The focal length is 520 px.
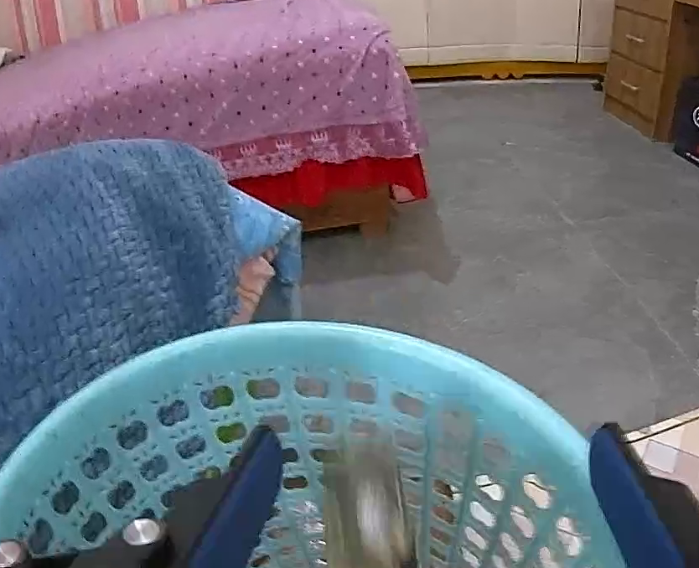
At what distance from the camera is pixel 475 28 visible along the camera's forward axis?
219.0cm

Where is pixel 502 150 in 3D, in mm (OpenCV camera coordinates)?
(494, -444, 1609)

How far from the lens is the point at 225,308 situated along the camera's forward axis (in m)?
0.409

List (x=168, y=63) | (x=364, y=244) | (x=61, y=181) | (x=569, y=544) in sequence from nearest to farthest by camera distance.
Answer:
(x=569, y=544) → (x=61, y=181) → (x=168, y=63) → (x=364, y=244)

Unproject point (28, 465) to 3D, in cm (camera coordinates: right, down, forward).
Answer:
(-13.9, 7.4, 17.8)

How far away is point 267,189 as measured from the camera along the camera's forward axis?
1073mm

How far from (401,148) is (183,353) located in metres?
0.859

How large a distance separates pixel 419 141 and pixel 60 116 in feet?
2.484

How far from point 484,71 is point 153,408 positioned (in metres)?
2.465

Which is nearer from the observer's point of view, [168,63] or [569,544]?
[569,544]

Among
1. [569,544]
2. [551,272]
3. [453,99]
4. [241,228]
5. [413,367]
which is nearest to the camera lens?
[569,544]

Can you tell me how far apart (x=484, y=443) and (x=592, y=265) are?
0.993 meters

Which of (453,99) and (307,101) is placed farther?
(453,99)

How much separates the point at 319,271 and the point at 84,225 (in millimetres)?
808

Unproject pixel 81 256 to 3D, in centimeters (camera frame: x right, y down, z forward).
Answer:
(-18.3, -1.9, 31.7)

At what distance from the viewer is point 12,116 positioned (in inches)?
37.01

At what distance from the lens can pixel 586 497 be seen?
14.6 cm

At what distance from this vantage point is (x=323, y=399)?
23.7cm

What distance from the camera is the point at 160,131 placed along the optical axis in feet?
3.169

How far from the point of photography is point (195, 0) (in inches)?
97.93

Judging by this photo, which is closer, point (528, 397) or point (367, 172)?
point (528, 397)

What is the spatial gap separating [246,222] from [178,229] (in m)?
0.122

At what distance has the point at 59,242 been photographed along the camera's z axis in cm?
32.1
